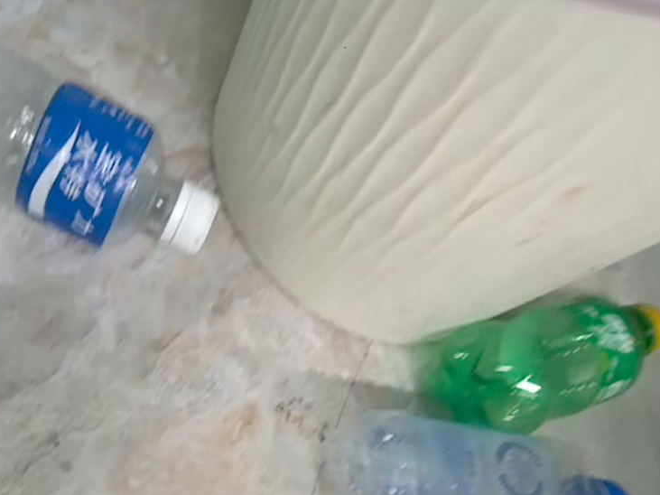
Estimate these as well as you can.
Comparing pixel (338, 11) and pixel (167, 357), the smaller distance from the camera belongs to pixel (338, 11).
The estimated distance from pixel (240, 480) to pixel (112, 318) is 10.2 cm.
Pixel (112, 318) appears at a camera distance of 29.8 cm.
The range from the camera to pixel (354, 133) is 27.1 cm.
